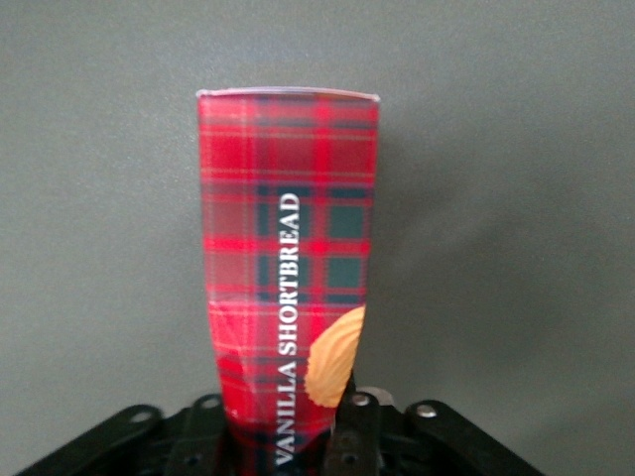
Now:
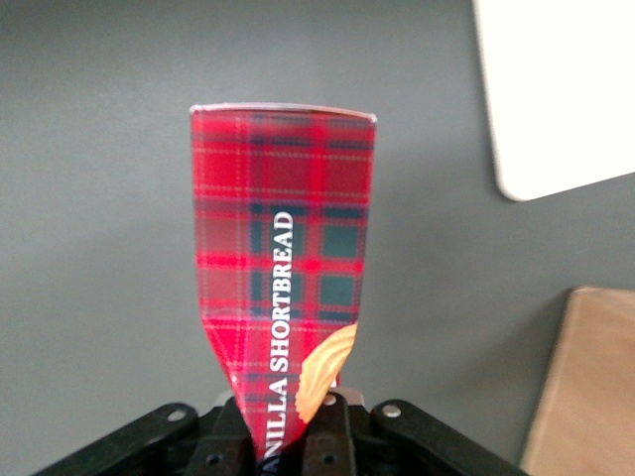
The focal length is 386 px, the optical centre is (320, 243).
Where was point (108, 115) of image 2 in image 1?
out of view
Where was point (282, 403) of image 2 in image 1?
moved
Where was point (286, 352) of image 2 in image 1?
moved
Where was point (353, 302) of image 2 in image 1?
moved
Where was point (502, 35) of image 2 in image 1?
out of view
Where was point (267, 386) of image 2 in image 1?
moved
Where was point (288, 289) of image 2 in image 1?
moved
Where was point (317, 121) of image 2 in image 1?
moved
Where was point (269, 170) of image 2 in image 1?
moved
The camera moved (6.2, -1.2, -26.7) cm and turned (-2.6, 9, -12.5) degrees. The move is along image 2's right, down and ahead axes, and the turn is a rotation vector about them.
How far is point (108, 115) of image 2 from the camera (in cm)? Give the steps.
Match in image 1: out of view, so can't triangulate
Depth ~ 40.9 cm
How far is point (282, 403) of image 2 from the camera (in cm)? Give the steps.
Match in image 1: it moved, so can't triangulate
Depth ~ 9.4 cm
